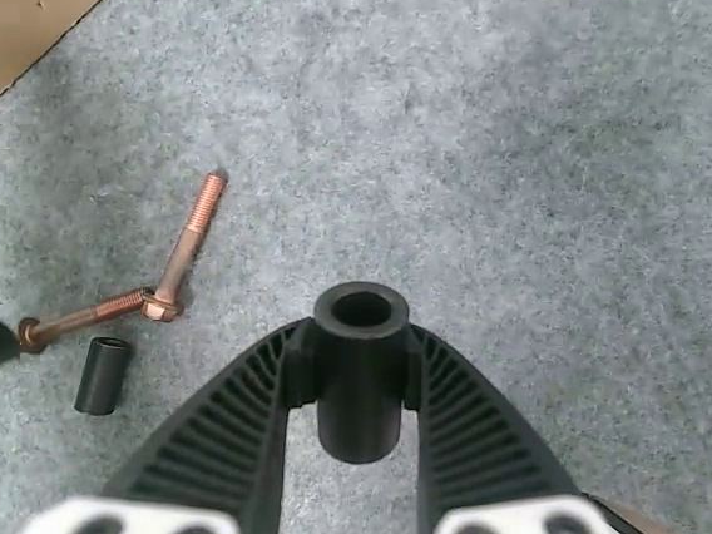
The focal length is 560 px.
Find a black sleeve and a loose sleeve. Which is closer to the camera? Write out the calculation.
Black sleeve: pixel (359, 420), depth ≈ 12.5 cm
Loose sleeve: pixel (100, 374), depth ≈ 27.1 cm
Compare the depths: 12.5 < 27.1
Closer to the camera: black sleeve
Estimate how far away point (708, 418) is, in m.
0.23
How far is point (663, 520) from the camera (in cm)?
22.4
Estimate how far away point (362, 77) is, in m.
0.27
